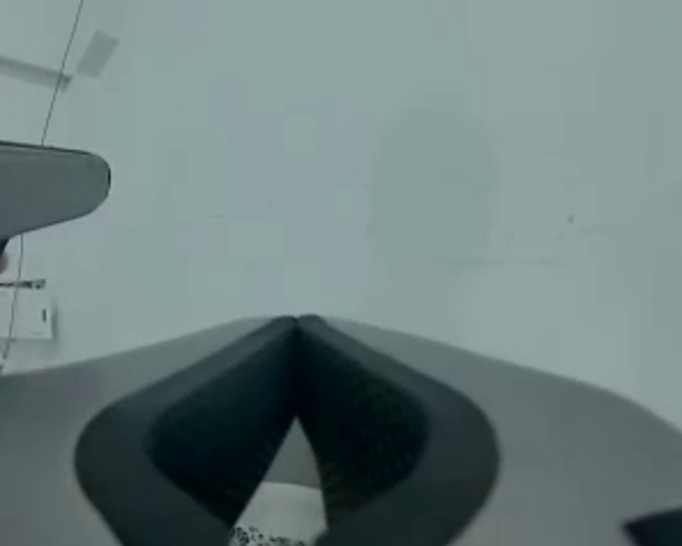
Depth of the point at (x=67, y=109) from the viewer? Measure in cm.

98.6 centimeters.

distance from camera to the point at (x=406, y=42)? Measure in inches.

23.3 inches.

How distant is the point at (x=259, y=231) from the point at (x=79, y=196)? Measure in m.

0.697 meters.

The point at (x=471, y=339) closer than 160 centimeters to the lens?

Yep.

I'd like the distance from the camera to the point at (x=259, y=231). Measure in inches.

31.8 inches.

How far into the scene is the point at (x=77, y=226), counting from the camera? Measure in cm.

116.8 centimeters.

